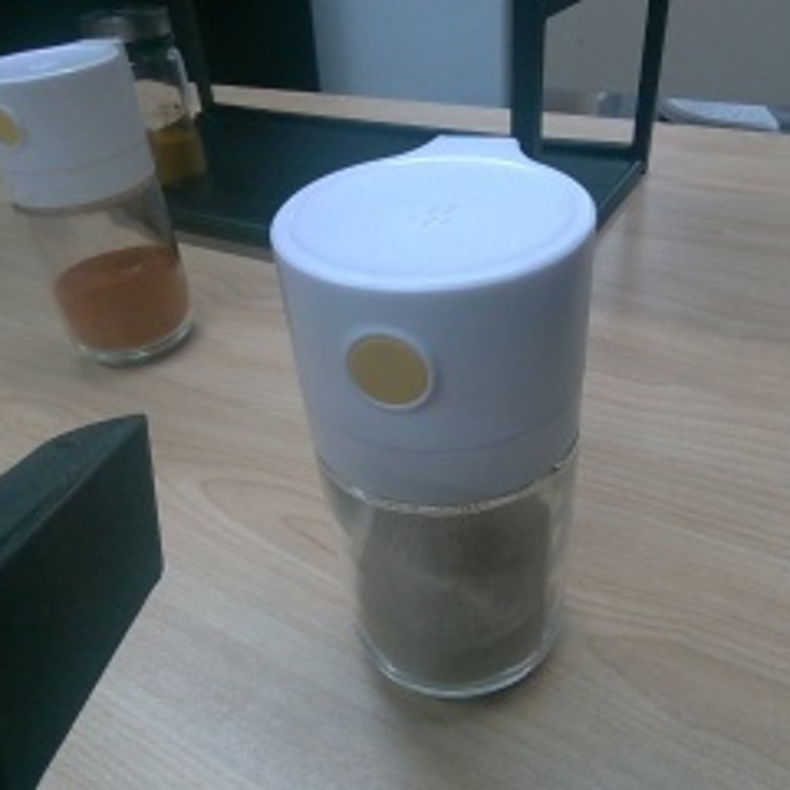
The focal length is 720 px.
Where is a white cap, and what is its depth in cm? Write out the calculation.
Pixel: (54, 103)
Edge pixels: (39, 51), (75, 202)
Size in pixels = √((75 − 39)² + (202 − 51)²) = 155 px
Actual size ≈ 6.2 cm
Depth = focal length × actual size / size in pixels = 720 × 6.2 / 155 = 28.8 cm
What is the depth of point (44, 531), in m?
0.069
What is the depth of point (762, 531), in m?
0.239
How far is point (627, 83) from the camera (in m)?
1.606
